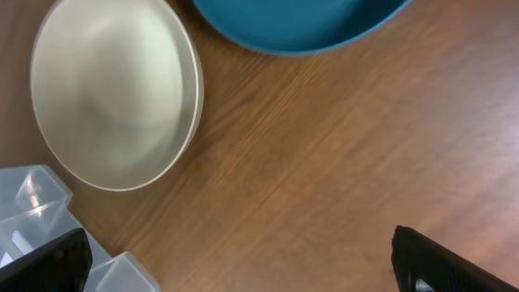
Operator: Fingertips to the blue bowl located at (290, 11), what's the distance (inches)? Digits only.
Robot: 9.0
